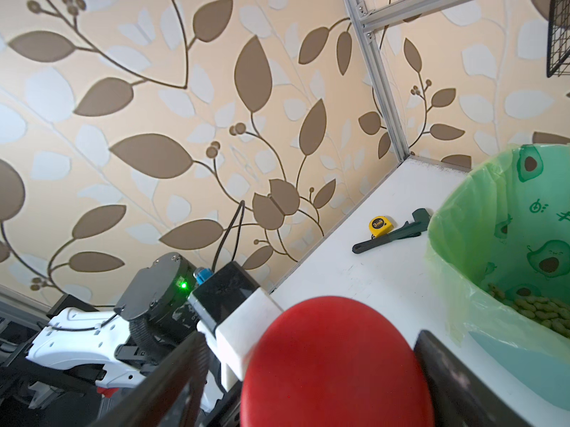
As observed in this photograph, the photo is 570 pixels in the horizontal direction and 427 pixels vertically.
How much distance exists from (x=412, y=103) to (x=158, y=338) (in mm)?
777

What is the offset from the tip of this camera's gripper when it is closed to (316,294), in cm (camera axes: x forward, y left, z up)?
(57.3, -8.3, -16.1)

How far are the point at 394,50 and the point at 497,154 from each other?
0.453 meters

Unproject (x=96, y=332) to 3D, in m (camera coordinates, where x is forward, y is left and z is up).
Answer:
(0.337, 0.241, -0.144)

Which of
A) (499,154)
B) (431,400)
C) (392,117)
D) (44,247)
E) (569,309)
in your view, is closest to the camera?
(431,400)

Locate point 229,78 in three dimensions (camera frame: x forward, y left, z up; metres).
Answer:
(0.589, 0.130, 0.305)

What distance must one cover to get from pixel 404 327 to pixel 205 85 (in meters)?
0.674

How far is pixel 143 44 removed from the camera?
0.517 m

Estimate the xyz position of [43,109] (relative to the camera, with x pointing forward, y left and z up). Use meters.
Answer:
(0.506, 0.460, 0.187)

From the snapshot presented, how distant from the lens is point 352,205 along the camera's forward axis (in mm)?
860

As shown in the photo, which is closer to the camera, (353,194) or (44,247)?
(44,247)

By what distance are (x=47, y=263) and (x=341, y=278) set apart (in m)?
0.697

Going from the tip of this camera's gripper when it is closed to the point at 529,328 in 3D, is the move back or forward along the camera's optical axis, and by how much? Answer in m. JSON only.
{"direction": "forward", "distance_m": 0.094}

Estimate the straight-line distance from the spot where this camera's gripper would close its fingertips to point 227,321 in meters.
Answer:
0.056

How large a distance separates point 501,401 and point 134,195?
693 millimetres

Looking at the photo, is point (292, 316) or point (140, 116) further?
point (140, 116)

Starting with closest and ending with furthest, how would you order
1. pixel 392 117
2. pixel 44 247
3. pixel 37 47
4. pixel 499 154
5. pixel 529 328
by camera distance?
pixel 529 328 → pixel 499 154 → pixel 37 47 → pixel 44 247 → pixel 392 117

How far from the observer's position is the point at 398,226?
648 mm

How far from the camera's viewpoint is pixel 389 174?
82.2 centimetres

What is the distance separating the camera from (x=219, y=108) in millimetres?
606

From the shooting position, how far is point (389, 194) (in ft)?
2.441

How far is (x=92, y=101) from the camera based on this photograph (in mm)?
524

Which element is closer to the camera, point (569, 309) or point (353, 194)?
point (569, 309)

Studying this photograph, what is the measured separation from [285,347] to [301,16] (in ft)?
2.363

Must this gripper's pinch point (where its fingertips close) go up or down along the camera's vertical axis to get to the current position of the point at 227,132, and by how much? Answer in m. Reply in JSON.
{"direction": "up", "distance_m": 0.243}

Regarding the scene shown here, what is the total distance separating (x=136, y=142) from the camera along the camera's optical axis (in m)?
0.573

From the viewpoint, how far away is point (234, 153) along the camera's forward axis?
2.145 feet
